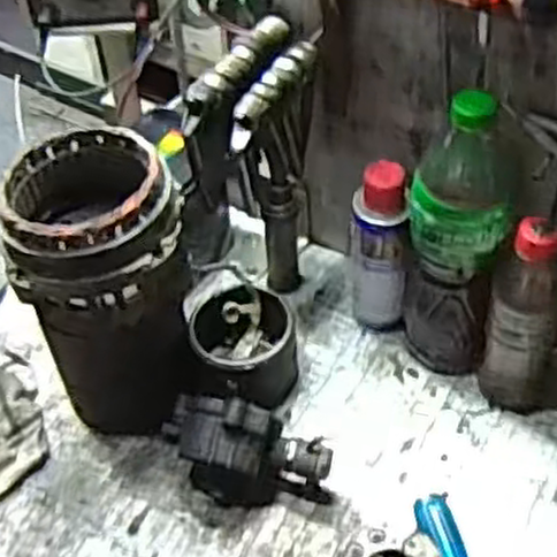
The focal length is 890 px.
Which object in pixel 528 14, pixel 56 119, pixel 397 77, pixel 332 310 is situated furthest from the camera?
pixel 56 119

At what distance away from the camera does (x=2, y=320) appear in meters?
0.87

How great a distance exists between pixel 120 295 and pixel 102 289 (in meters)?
0.02

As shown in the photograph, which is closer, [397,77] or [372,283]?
[397,77]

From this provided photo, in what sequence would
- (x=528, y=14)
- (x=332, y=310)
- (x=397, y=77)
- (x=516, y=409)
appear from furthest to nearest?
(x=332, y=310) → (x=516, y=409) → (x=397, y=77) → (x=528, y=14)

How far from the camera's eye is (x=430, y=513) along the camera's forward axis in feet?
2.20

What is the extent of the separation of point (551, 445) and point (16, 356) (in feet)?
1.56

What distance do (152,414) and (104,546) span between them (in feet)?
0.35

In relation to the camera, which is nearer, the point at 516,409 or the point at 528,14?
the point at 528,14

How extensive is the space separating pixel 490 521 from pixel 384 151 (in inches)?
11.85

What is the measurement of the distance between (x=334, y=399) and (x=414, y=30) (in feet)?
1.06

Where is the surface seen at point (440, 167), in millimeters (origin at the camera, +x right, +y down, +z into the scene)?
(117, -81, 635)

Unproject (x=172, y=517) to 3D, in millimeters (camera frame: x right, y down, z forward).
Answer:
(-82, 183, 716)

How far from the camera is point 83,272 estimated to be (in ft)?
2.04

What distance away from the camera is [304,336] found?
826 mm

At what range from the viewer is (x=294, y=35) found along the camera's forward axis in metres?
0.70

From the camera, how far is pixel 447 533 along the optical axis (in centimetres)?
66.4

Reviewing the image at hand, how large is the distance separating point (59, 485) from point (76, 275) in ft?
0.68

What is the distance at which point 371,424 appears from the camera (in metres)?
0.76

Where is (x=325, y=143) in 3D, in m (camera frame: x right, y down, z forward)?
(0.042, -0.122, 0.791)

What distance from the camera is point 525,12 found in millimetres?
535

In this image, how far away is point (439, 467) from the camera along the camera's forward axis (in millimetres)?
726
